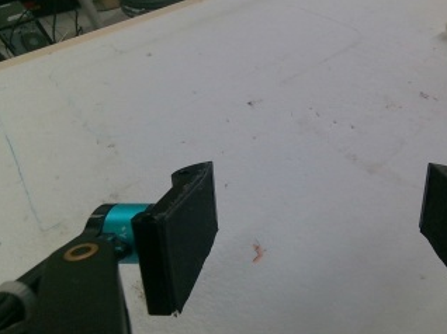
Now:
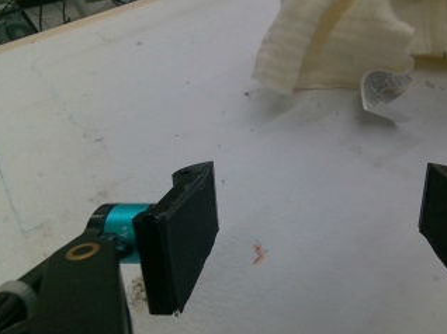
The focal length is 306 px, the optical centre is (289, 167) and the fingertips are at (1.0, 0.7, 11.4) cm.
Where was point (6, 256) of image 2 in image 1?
[26, 252]
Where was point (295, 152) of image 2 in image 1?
[294, 158]
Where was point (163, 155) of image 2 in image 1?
[170, 160]
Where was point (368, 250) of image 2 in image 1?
[361, 251]
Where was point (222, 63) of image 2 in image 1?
[227, 74]
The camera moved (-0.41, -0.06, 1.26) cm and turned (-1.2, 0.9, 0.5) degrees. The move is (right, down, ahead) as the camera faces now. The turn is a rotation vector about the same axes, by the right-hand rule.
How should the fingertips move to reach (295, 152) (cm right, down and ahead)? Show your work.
In image 1: (294, 158)
Lens distortion: small
With the camera's turn undone = (294, 158) rotated by (1.2, -0.9, -0.5) degrees = (289, 152)
Disparity in x = 289 - 295 = -6 px, too small to triangulate
Estimated depth ≈ 20.4 cm
Right of the camera = (x - centre x) · depth / focal length = (295 - 289) · 20.4 / 306 = 0.4 cm
Down from the camera = (y - centre y) · depth / focal length = (152 - 167) · 20.4 / 306 = -1.0 cm
From the fingertips = (right, down, depth) - fingertips = (0.4, -1.0, 20.4) - (1.0, 0.7, 11.4) = (-0.6, -1.7, 9.0) cm
Would the fingertips close on that exact spot? no
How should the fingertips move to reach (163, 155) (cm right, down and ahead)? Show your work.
In image 1: (170, 160)
Lens distortion: small
With the camera's turn undone = (170, 160) rotated by (1.2, -0.9, -0.5) degrees = (164, 155)
Disparity in x = 164 - 163 = 1 px, too small to triangulate
Estimated depth ≈ 20.9 cm
Right of the camera = (x - centre x) · depth / focal length = (163 - 289) · 20.9 / 306 = -8.6 cm
Down from the camera = (y - centre y) · depth / focal length = (155 - 167) · 20.9 / 306 = -0.8 cm
From the fingertips = (right, down, depth) - fingertips = (-8.6, -0.8, 20.9) - (1.0, 0.7, 11.4) = (-9.6, -1.5, 9.5) cm
Would the fingertips close on that exact spot? no
